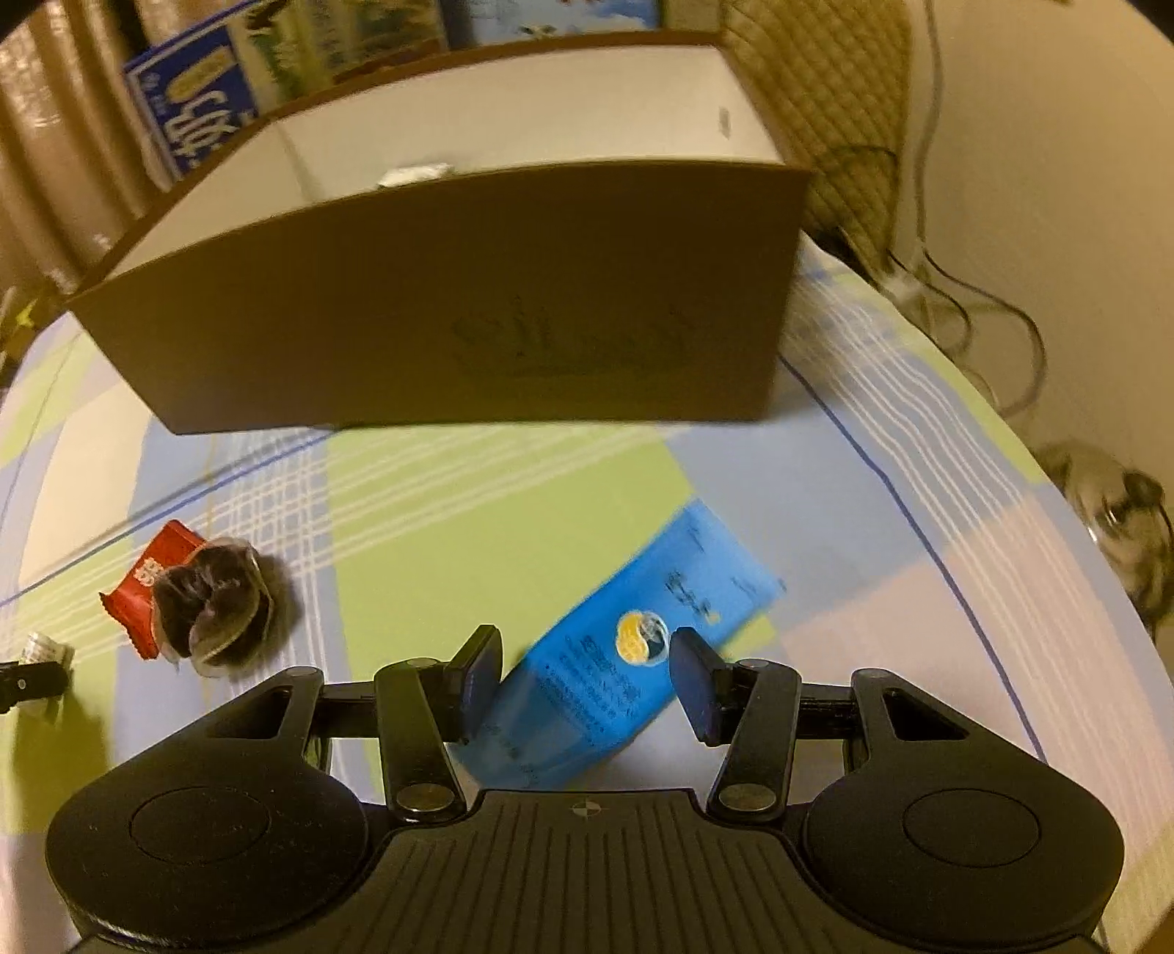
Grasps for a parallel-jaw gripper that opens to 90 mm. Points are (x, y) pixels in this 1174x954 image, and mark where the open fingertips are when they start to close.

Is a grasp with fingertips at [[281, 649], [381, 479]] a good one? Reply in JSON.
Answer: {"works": false, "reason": "slips"}

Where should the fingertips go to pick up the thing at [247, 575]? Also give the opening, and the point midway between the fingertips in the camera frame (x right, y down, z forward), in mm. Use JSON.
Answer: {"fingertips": [[188, 696], [276, 534]], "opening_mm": 83, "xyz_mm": [-151, 45, 194]}

